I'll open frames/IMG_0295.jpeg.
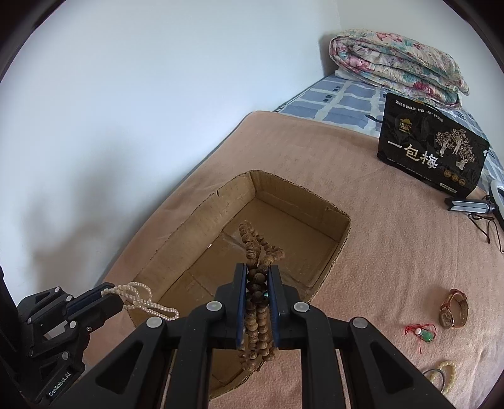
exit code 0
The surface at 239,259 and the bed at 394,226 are 242 mm apart.
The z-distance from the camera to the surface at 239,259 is 260 mm.
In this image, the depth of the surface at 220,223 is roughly 285 mm.
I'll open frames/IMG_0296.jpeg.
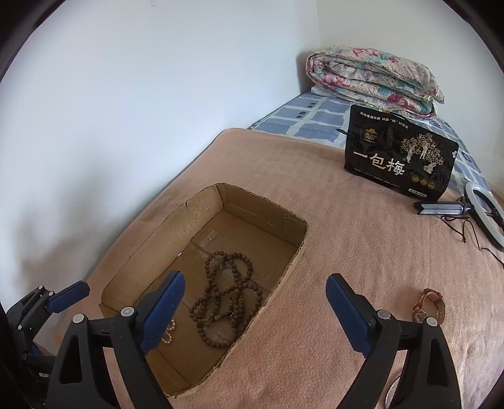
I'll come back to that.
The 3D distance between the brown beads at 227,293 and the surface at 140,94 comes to 391 mm.
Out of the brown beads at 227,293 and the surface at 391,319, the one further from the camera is the brown beads at 227,293.
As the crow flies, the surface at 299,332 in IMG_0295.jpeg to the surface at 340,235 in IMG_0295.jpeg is 186 mm.
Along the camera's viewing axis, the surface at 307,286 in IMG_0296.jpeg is 238 mm out.
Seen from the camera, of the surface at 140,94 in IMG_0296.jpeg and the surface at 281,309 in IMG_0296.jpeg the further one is the surface at 140,94 in IMG_0296.jpeg.
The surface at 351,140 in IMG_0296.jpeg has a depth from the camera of 321 mm.
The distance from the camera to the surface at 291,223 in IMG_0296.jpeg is 243 mm.
